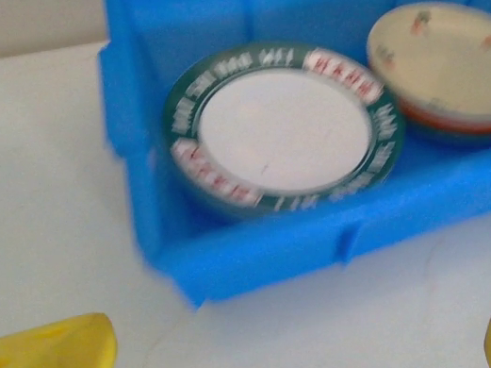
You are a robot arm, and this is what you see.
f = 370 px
**if the hand moves 20 centimeters straight ahead, does it still fall short of the round cream plate at x=455, y=62
Yes or no?**
yes

**How far must the arm move sideways so the gripper is aligned with the plastic bin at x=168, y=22? Use centimeters. Round it. Digits only. Positive means right.**
-10

**In the image from the wrist camera, what shift lines the gripper up on the round cream plate at x=455, y=62? Use centimeters. Round it. Digits only. Positive means right and down.**
[15, -3]

**How far forward of the tool tip is the plastic bin, along the tool axis? Use centimeters. Round it. Digits only.**
26

